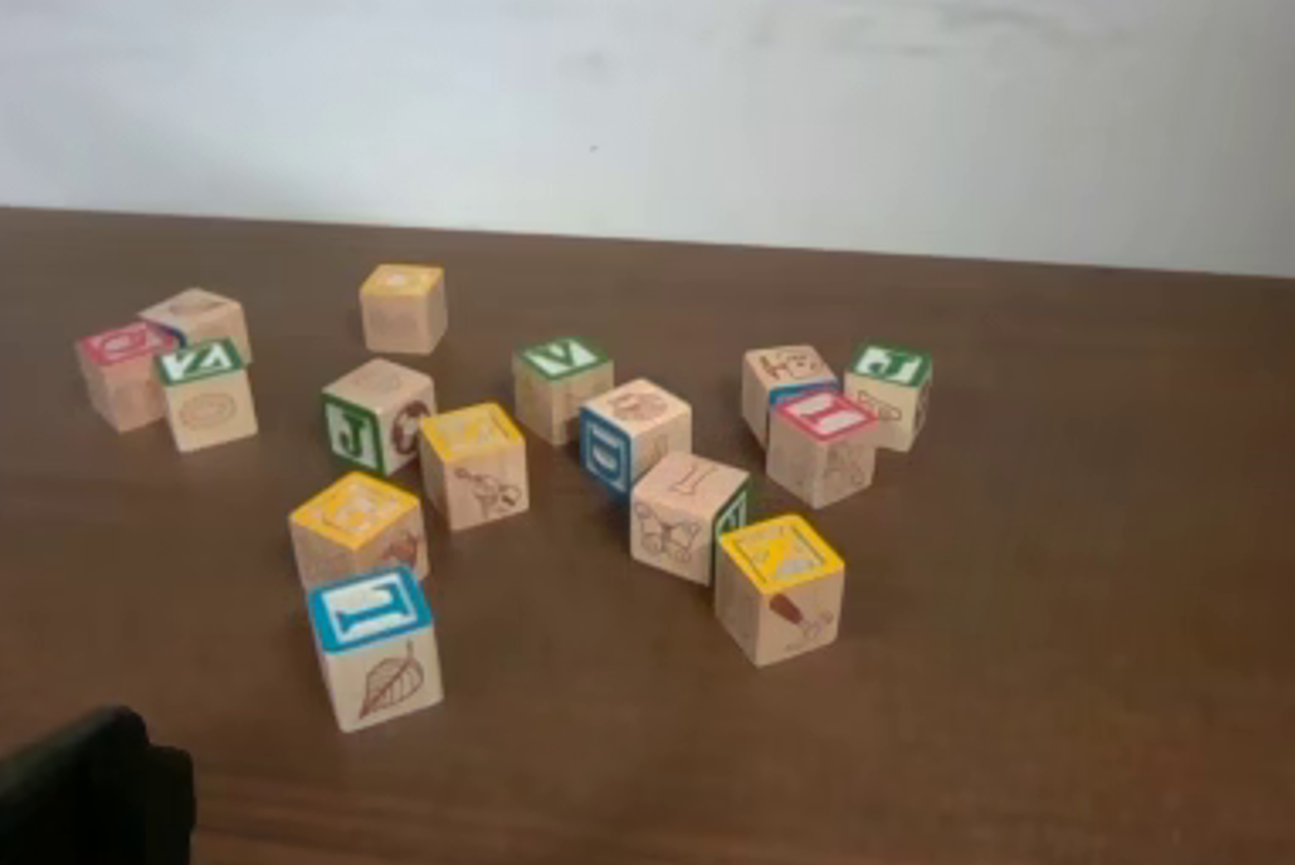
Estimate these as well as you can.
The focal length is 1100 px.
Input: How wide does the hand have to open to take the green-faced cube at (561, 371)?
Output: 0.036 m
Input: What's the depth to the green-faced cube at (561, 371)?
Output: 0.434 m
